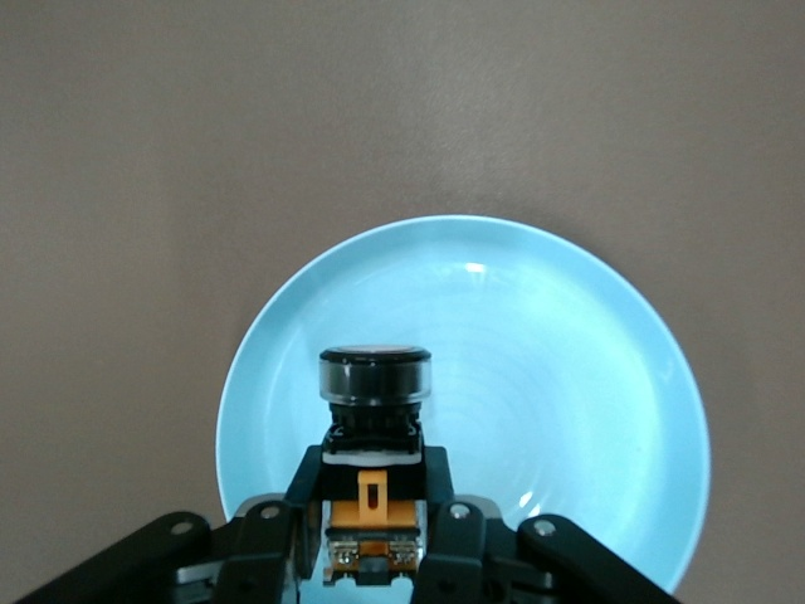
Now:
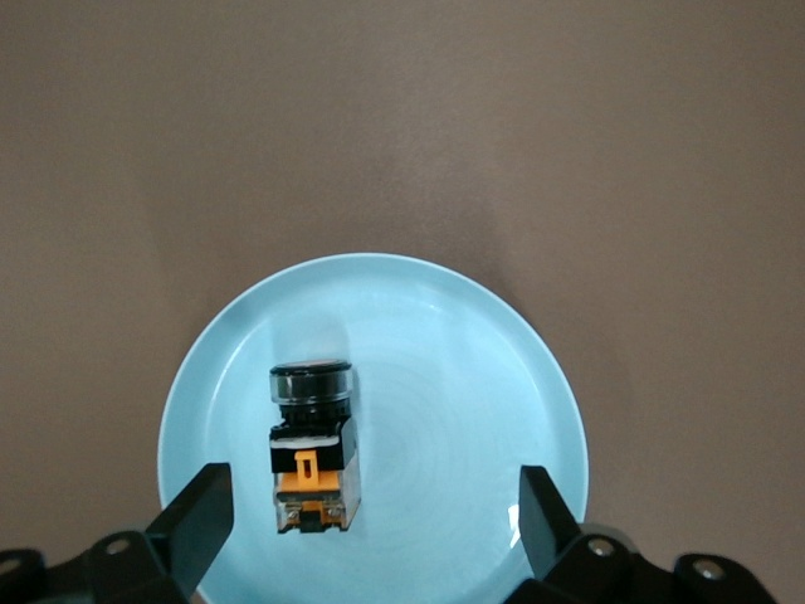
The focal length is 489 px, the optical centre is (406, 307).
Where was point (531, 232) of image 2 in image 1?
[658, 209]
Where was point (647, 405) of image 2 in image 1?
[770, 418]
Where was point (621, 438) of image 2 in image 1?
[736, 451]
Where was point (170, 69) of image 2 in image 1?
out of view
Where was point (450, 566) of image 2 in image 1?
hidden
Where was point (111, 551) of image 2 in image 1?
on the gripper
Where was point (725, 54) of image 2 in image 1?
out of view
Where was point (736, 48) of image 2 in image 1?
out of view
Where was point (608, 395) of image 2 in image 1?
[726, 402]
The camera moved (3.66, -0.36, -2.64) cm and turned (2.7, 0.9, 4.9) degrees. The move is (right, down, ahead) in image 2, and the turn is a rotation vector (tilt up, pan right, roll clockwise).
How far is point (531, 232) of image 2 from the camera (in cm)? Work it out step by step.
In image 1: (658, 209)
Lens distortion: small
With the camera's turn undone = (658, 209) rotated by (-2.7, -0.9, -4.9) degrees = (638, 213)
Disparity in x = 638 - 531 = 107 px
Pixels from centre = 638 - 406 = 232 px
Depth = (focal length * move right - pixels from centre * move ahead) / disparity = (489 * 3.66 - 232 * (-2.64)) / 107 = (1789.74 - (-612.48)) / 107 = 2402.22 / 107 = 22.5 cm
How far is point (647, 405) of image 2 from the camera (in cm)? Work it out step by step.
In image 1: (770, 418)
Lens distortion: small
With the camera's turn undone = (770, 418) rotated by (-2.7, -0.9, -4.9) degrees = (771, 410)
Disparity in x = 771 - 647 = 124 px
Pixels from centre = 771 - 406 = 365 px
Depth = (focal length * move right - pixels from centre * move ahead) / disparity = (489 * 3.66 - 365 * (-2.64)) / 124 = (1789.74 - (-963.6)) / 124 = 2753.34 / 124 = 22.2 cm
